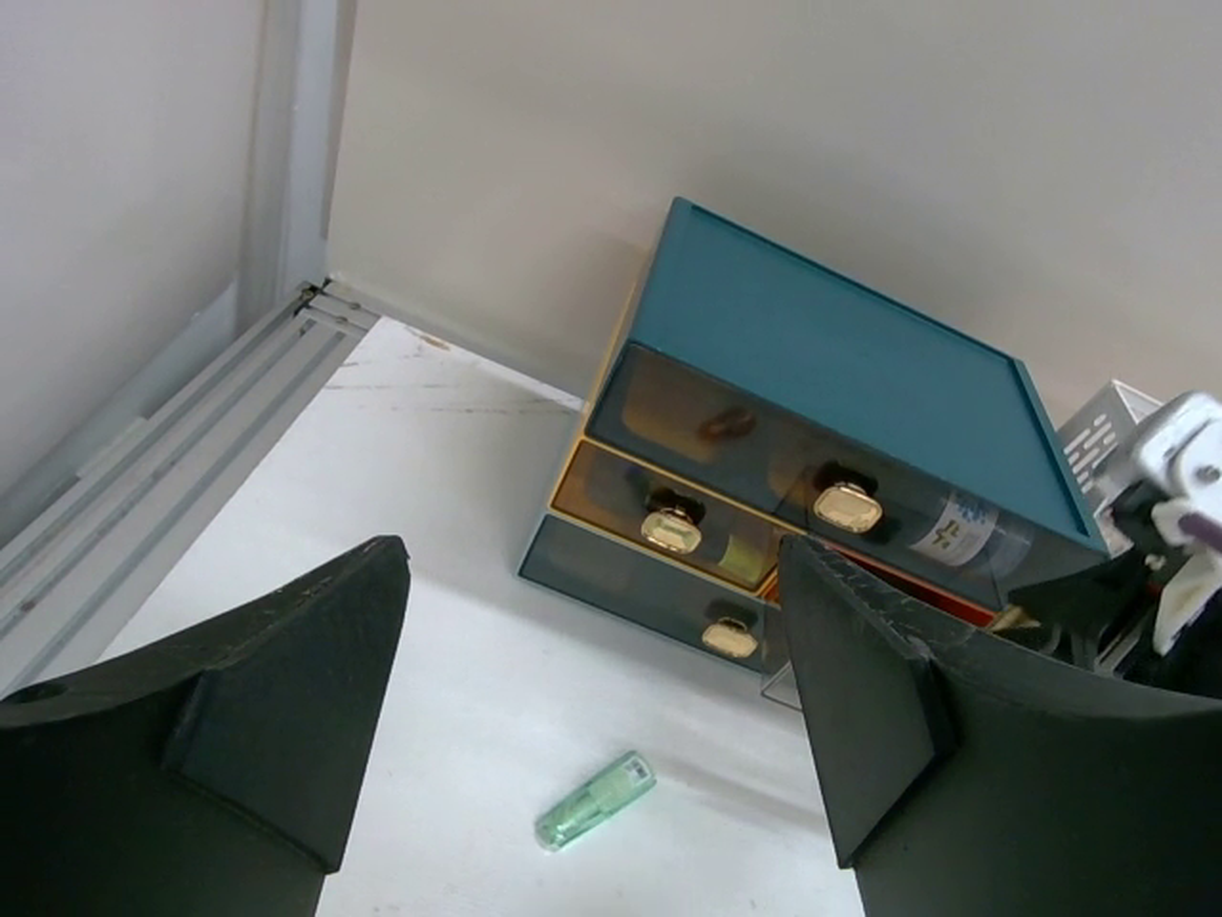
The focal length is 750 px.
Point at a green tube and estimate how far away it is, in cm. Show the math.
Pixel: (598, 801)
Opposite edges: (537, 840), (647, 764)
Apparent size = sqrt((647 - 537)^2 + (840 - 764)^2) = 134 px
Real size ≈ 8.4 cm
Depth = focal length * real size / apparent size = 750 * 8.4 / 134 = 47.0 cm
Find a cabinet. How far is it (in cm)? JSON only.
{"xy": [821, 430], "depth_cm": 43.5}
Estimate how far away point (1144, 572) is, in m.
0.288
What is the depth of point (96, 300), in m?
0.556
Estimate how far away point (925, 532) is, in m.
0.470
